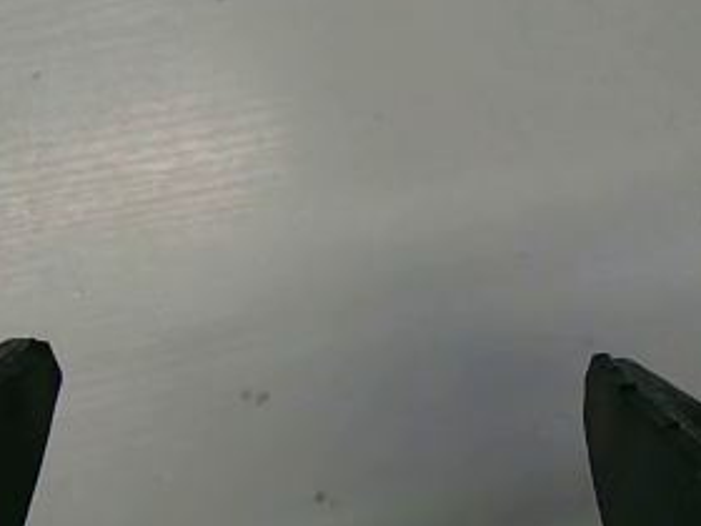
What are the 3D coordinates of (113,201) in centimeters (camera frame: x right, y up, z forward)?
(-7.7, 2.0, 32.2)

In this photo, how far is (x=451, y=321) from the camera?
330mm

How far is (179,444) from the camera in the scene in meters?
0.326

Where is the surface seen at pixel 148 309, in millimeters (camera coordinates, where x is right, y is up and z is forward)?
(-66, -15, 324)

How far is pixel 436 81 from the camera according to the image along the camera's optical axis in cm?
32.7

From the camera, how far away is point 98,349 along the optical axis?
0.323 m

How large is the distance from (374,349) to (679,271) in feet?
0.353

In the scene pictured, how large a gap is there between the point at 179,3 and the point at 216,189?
6.2 cm

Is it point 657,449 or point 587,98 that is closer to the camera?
point 657,449

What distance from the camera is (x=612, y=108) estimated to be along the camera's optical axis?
1.085 feet

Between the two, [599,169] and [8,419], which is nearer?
[8,419]

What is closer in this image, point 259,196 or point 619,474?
point 619,474

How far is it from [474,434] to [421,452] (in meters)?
0.019

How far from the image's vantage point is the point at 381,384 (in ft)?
1.081

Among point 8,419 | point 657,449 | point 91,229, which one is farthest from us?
point 91,229

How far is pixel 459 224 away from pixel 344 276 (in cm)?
4.2

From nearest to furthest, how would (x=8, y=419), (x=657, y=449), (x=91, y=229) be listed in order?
(x=657, y=449)
(x=8, y=419)
(x=91, y=229)

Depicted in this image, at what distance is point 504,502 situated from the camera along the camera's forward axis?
13.15 inches

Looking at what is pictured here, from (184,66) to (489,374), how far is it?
144 millimetres

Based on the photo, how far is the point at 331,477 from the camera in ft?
1.082

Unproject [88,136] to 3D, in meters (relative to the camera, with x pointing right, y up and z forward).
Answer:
(-0.085, 0.041, 0.320)

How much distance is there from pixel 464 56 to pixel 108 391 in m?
0.162

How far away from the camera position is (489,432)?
0.333m
